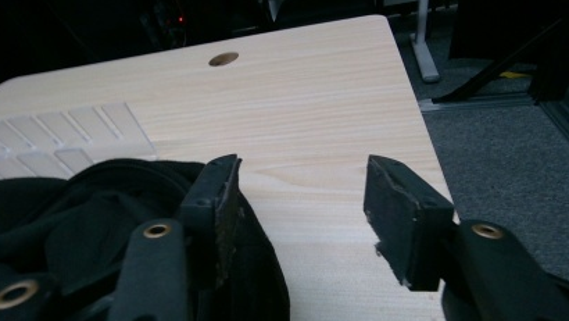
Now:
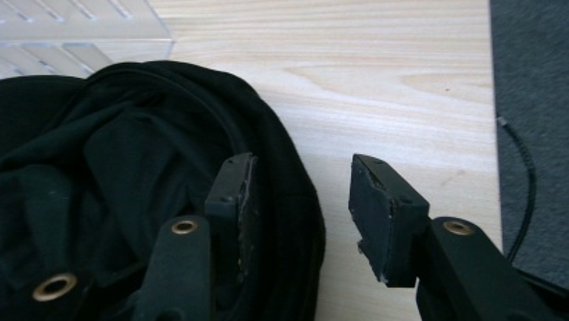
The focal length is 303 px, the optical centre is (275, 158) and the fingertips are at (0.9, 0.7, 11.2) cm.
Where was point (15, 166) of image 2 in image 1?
out of view
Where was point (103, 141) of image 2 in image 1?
[68, 225]
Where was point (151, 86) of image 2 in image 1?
[129, 183]
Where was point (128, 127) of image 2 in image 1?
[96, 207]
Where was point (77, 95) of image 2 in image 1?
[55, 194]
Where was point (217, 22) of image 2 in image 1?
[198, 141]
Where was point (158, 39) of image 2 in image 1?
[145, 156]
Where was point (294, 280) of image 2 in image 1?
out of view
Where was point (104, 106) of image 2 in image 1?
[80, 203]
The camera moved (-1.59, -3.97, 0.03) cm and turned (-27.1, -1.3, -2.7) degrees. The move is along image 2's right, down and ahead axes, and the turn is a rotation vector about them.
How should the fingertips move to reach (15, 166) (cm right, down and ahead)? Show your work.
Match in image 1: out of view, so can't triangulate
Estimated depth ≈ 19.2 cm
Right of the camera ≈ -16.7 cm
Down from the camera ≈ 0.5 cm
Offset = (right, down, depth) − fingertips = (-16.7, 0.5, 19.2) − (0.9, 0.7, 11.2) = (-17.6, -0.2, 8.0) cm
Between the fingers? no
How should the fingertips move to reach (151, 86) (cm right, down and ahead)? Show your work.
Match in image 1: (129, 183)
Lens distortion: small
Corrected for the turn = (129, 183) rotated by (27.1, 1.3, 2.7) degrees = (128, 26)
Shift in y = 26 − 86 = -60 px
Pixels from centre = 26 − 158 = -132 px
Depth = (focal length × move down − pixels from centre × move ahead) / shift = (303 × (-3.97) − (-132) × 0.03) / (-60) = (-1202.91 − (-3.96)) / (-60) = -1198.95 / (-60) = 20.0 cm
Right of the camera = (x − centre x) × depth / focal length = (151 − 275) × 20.0 / 303 = -8.2 cm
Down from the camera = (y − centre y) × depth / focal length = (86 − 158) × 20.0 / 303 = -4.8 cm
Offset = (right, down, depth) − fingertips = (-8.2, -4.8, 20.0) − (0.9, 0.7, 11.2) = (-9.1, -5.5, 8.8) cm
Between the fingers? no
